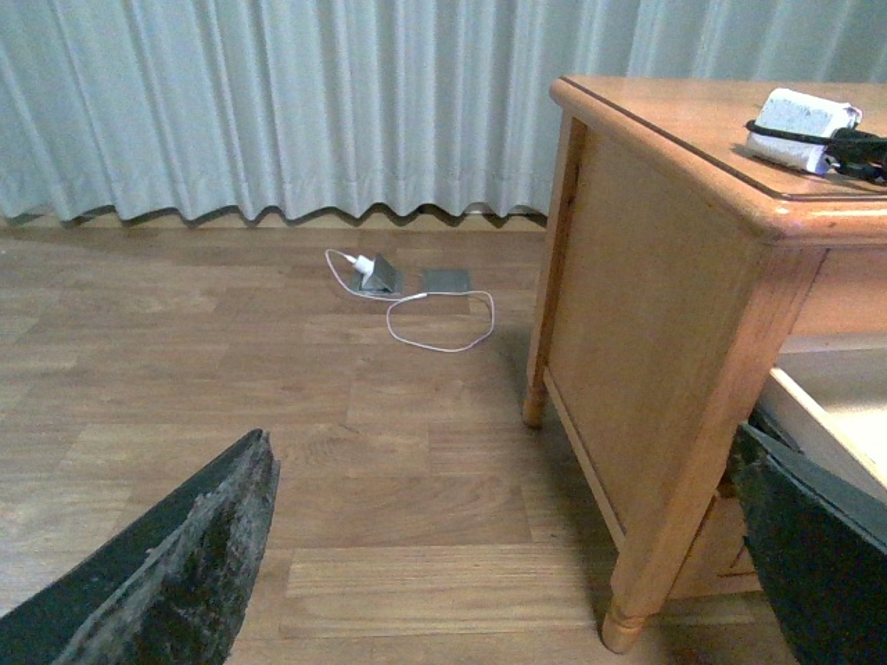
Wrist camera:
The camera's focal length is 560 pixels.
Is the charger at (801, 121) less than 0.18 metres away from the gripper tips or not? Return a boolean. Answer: false
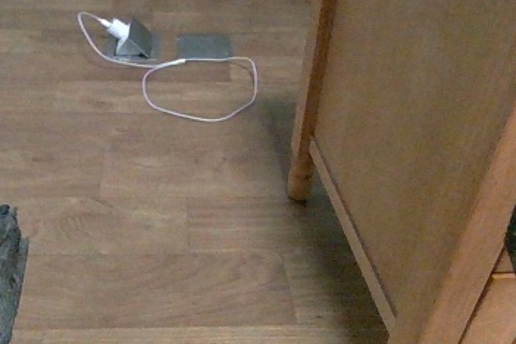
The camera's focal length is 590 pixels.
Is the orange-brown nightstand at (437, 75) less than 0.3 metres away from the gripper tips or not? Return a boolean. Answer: false
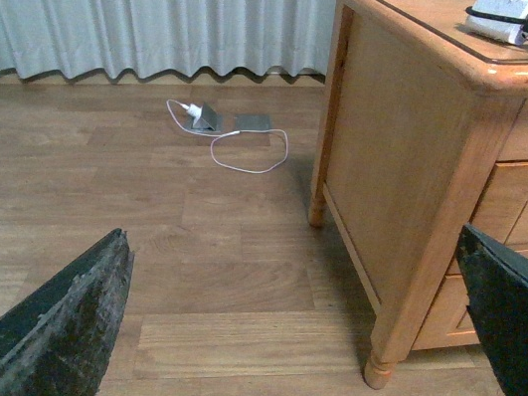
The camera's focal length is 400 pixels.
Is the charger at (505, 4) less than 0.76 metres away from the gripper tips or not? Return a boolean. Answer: true
